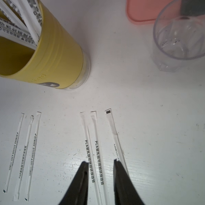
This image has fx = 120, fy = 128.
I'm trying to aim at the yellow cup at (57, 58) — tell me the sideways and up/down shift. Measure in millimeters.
65 mm to the left / 64 mm up.

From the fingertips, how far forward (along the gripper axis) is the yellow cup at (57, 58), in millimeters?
120 mm.

